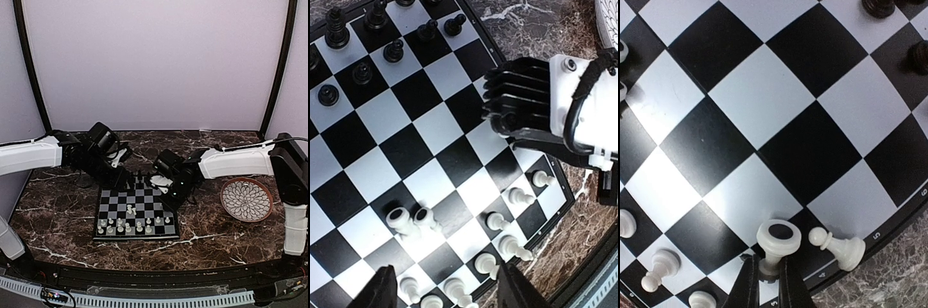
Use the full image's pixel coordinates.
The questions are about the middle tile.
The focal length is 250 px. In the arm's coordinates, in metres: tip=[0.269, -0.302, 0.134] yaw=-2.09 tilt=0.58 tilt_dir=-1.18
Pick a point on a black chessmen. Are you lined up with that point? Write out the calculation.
Black chessmen: pixel (333, 30)
Going straight down, the gripper lands at: (401, 222)
Offset right in the picture: about -0.048 m
Offset up in the picture: about 0.132 m
Picture right, in the arm's axes = (cos(yaw), sin(yaw)) = (cos(-2.09), sin(-2.09)) = (-0.496, -0.868)
Picture up, in the arm's axes = (-sin(yaw), cos(yaw)) = (0.868, -0.496)
Move = offset right * picture right + offset up * picture up = -0.048 * (-0.496, -0.868) + 0.132 * (0.868, -0.496) = (0.138, -0.024) m
New position = tip + move = (0.269, -0.302) + (0.138, -0.024) = (0.407, -0.326) m
Length of the move = sqrt(0.138^2 + (-0.024)^2) = 0.140 m
Lined up (within 0.02 m)? 0.140 >= 0.02, so no
